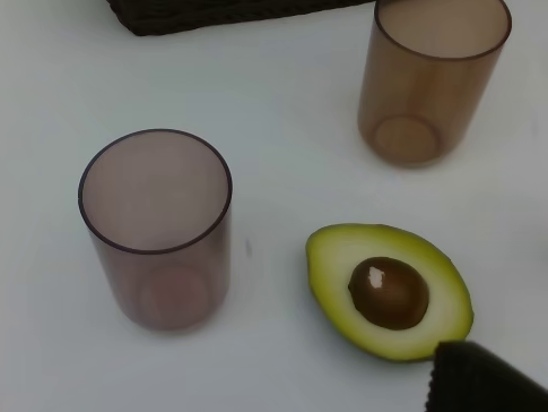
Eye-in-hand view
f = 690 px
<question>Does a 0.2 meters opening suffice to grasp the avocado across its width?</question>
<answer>yes</answer>
